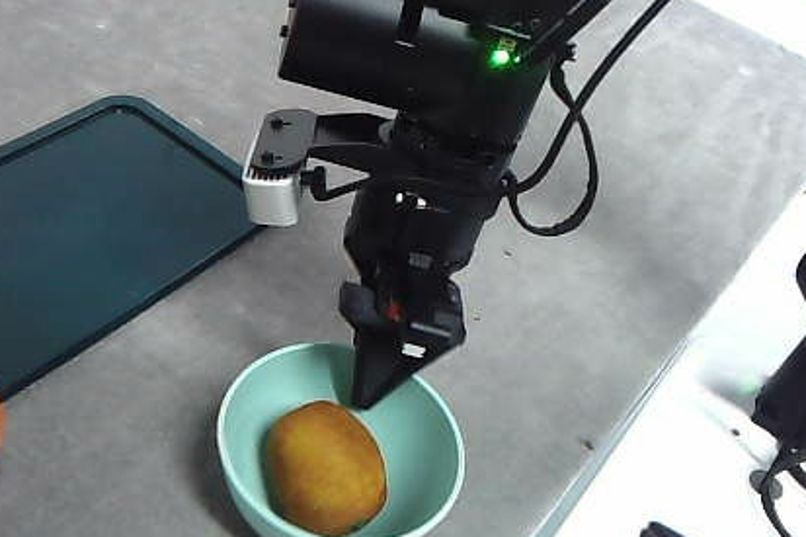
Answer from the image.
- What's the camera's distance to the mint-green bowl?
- 18.1 inches
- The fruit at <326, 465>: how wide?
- 2.2 inches
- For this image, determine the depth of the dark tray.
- 21.2 inches
